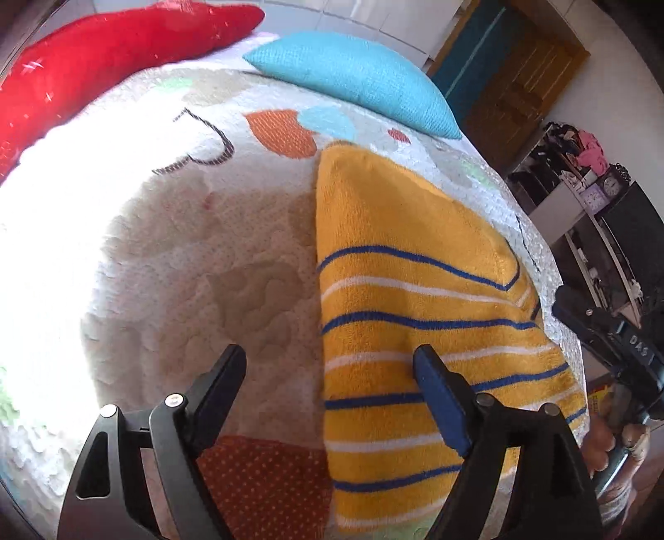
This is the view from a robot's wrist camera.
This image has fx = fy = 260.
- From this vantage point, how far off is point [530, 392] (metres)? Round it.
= 0.12
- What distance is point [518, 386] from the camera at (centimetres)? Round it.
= 12
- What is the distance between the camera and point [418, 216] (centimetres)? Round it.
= 18
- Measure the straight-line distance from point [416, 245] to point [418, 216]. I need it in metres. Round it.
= 0.04
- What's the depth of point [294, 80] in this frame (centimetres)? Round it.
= 35
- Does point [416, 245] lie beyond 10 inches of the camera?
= Nope.
